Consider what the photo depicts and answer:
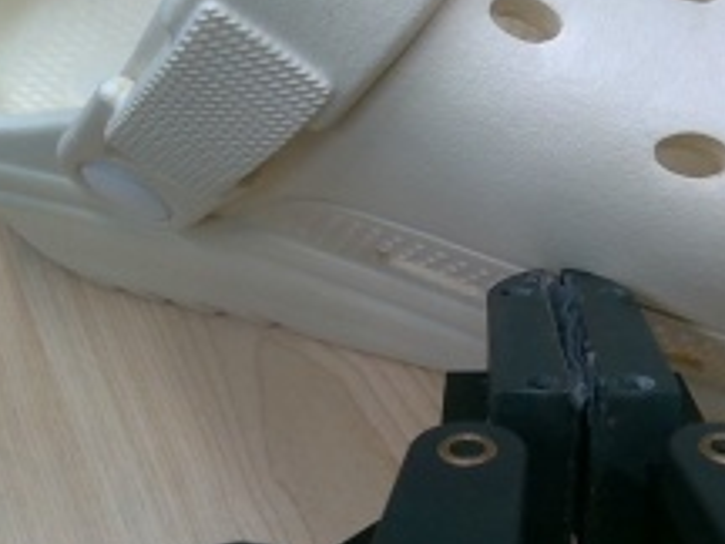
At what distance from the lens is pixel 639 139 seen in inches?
3.52

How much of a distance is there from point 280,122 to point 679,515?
0.07m

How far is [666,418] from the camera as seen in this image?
7.1 cm

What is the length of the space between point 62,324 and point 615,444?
16.2 centimetres

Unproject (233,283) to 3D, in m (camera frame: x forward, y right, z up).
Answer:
(0.170, -0.028, -0.003)

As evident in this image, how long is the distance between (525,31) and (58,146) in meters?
0.09

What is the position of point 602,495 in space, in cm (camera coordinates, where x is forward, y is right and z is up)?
(7.4, 2.5, -2.4)

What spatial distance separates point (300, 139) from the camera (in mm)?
114

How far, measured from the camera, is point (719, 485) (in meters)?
0.06

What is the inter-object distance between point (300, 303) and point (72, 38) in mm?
114

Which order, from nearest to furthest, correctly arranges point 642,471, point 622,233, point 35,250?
1. point 642,471
2. point 622,233
3. point 35,250

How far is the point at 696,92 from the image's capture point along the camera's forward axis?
0.299 ft

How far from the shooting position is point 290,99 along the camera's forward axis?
101mm

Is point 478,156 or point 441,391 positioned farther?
point 441,391

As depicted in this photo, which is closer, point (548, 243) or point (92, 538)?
point (548, 243)

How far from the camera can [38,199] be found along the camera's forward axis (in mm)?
181

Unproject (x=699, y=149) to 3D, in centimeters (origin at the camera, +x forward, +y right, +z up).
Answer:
(9.0, 4.4, 1.6)

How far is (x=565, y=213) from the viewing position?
9.7cm

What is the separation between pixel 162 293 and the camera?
0.19 meters

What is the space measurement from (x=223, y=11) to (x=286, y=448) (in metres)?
0.09

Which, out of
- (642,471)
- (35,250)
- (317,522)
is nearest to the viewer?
(642,471)

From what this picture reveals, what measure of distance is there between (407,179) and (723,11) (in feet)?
0.18

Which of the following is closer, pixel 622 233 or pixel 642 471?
pixel 642 471
